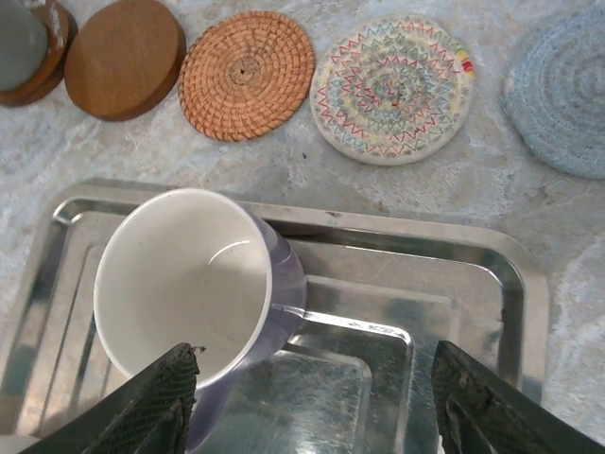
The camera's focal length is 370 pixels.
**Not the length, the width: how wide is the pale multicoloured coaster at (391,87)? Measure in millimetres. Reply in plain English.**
To grasp the pale multicoloured coaster at (391,87), the gripper must open about 102 mm.

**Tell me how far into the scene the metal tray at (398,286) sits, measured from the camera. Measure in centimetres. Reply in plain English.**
The metal tray at (398,286) is at a depth of 22.1 cm.

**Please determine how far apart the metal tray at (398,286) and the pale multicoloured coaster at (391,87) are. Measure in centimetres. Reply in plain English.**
A straight line from the metal tray at (398,286) to the pale multicoloured coaster at (391,87) would be 12.8 cm long.

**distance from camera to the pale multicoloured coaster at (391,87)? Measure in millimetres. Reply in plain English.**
The pale multicoloured coaster at (391,87) has a depth from the camera of 242 mm.

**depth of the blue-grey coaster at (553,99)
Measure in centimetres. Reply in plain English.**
The range from the camera to the blue-grey coaster at (553,99) is 21.6 cm.

